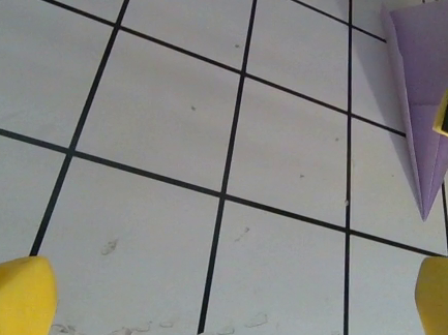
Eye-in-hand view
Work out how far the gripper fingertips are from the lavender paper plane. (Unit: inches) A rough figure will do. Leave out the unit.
15
